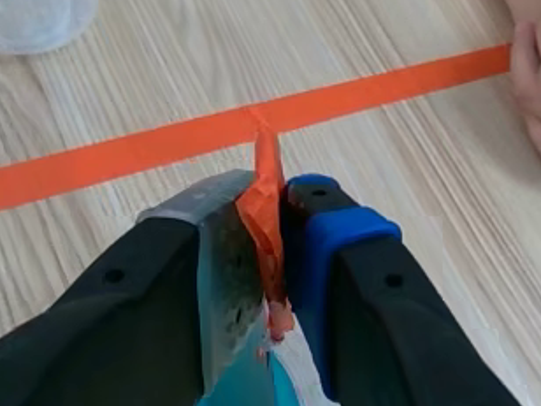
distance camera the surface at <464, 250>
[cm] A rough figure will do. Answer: roughly 35 centimeters
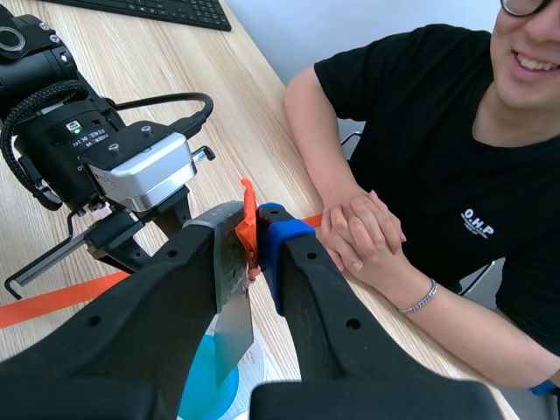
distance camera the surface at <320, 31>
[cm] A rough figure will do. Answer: roughly 86 centimeters
